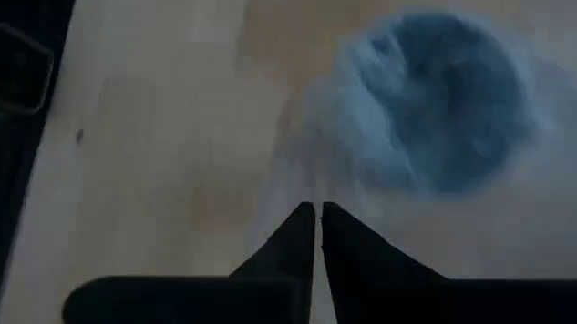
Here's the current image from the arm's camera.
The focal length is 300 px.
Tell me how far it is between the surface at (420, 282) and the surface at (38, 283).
26.1 cm

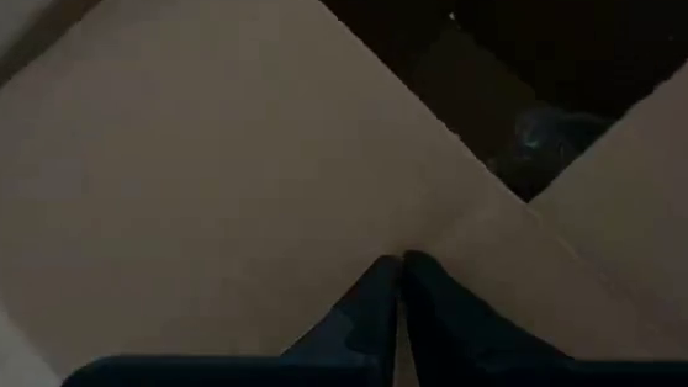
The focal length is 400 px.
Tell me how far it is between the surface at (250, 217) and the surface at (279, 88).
4.0 cm

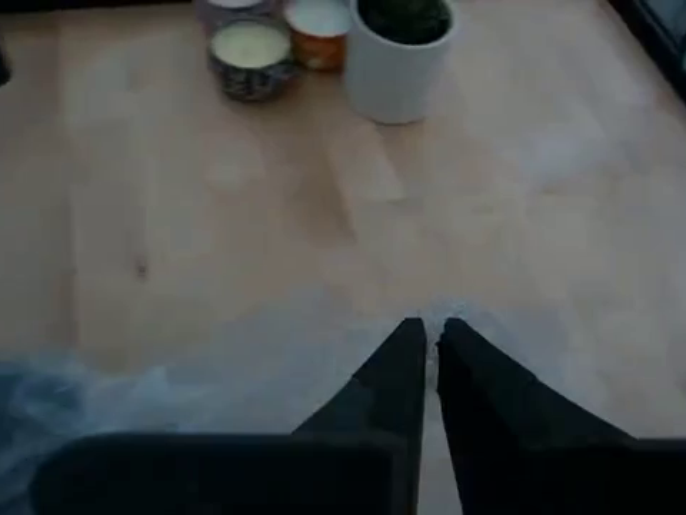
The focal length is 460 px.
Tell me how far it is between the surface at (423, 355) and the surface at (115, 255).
27.2 cm

